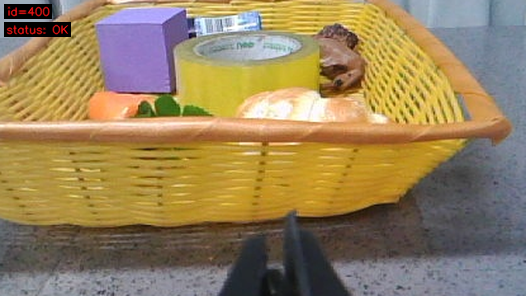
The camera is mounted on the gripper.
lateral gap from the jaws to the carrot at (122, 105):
Left: 9 cm
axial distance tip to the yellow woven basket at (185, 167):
15 cm
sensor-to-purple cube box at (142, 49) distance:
51 cm
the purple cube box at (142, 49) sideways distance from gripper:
Left: 11 cm
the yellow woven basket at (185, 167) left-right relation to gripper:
Left
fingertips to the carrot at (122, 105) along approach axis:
25 cm
